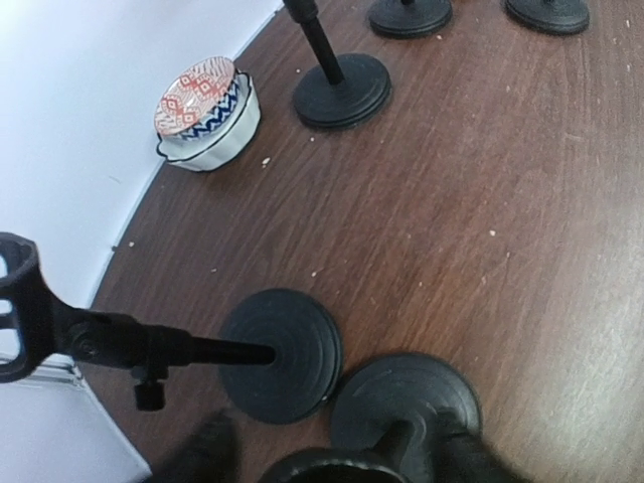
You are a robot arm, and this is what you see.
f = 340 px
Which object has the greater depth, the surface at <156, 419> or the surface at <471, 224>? the surface at <156, 419>
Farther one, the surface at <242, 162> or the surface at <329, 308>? the surface at <242, 162>
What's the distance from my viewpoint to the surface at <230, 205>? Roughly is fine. 348 millimeters
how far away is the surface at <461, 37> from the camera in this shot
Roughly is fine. 322 millimeters
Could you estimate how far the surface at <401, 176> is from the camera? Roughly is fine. 291 millimeters
